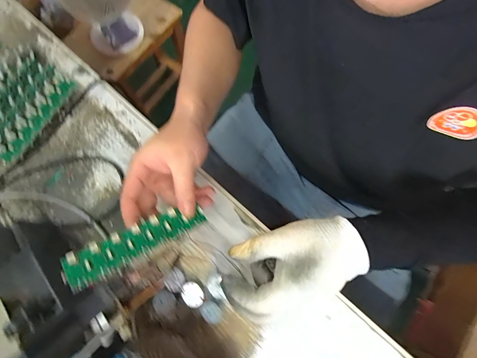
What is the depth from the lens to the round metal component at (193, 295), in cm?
31.8
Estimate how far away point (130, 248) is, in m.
0.275
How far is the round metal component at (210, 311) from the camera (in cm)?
31.2
